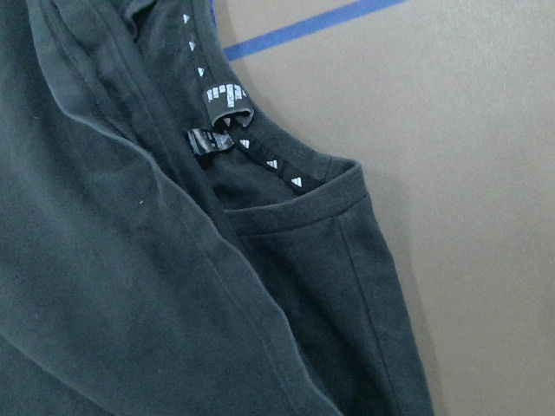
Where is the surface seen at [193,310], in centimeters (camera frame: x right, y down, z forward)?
(-4.9, 6.0, 23.0)

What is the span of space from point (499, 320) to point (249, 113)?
177mm

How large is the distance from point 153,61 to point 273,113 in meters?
0.089

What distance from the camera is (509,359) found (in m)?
0.199

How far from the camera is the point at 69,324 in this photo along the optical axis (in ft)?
0.794

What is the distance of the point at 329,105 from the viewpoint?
232 millimetres

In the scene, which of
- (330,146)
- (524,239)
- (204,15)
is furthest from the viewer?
(204,15)

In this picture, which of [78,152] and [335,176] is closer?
[335,176]

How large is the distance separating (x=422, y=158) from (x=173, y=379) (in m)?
0.186

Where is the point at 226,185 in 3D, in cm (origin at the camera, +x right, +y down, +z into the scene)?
(-3.2, -1.3, 24.9)

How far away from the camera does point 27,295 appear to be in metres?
0.255

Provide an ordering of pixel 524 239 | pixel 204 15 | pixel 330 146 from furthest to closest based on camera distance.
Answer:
pixel 204 15
pixel 330 146
pixel 524 239

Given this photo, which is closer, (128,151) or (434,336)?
(434,336)

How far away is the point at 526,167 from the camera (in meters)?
0.202

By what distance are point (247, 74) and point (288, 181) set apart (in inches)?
2.87

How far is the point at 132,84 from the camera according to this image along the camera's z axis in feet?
0.846

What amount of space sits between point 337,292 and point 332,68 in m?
0.128

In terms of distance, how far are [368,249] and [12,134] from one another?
0.817 ft

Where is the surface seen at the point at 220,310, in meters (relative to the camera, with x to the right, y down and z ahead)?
(-0.033, 0.059, 0.227)

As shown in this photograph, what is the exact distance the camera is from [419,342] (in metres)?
0.209

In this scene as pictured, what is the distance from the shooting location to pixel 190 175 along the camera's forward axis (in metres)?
0.248

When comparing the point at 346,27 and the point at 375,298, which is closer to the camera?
the point at 375,298

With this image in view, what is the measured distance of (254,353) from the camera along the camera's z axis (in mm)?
219
